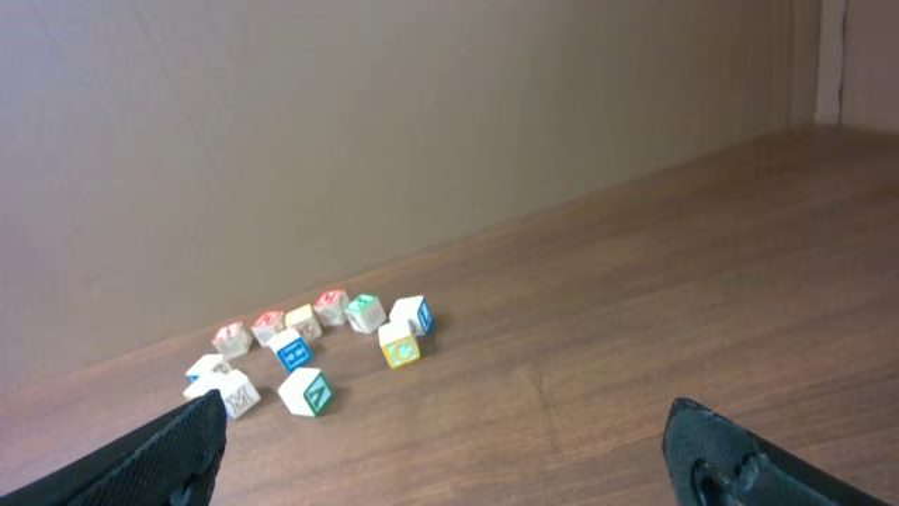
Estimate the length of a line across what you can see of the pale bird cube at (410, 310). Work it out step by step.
Physical size ≈ 4.3 cm
Edges: (395, 302), (432, 322)
Size in pixels = √((432 - 395)² + (322 - 302)²) = 42 px
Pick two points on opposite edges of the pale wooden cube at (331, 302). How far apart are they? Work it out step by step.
Physical size ≈ 4.1 cm
Edges: (331, 290), (331, 325)
Size in pixels = 325 - 290 = 35 px
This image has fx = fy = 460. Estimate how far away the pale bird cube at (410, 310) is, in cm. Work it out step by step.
Depth = focal length · physical size / size in pixels = 460 · 4.3 / 42 = 47.1 cm
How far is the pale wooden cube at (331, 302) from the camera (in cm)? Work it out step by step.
Depth = focal length · physical size / size in pixels = 460 · 4.1 / 35 = 53.9 cm
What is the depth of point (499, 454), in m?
0.306
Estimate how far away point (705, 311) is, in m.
0.363
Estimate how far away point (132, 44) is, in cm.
50.5
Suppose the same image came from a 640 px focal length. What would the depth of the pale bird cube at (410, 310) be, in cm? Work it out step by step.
Depth = focal length · physical size / size in pixels = 640 · 4.3 / 42 = 65.5 cm
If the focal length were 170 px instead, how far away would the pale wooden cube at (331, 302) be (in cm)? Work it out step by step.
Depth = focal length · physical size / size in pixels = 170 · 4.1 / 35 = 19.9 cm
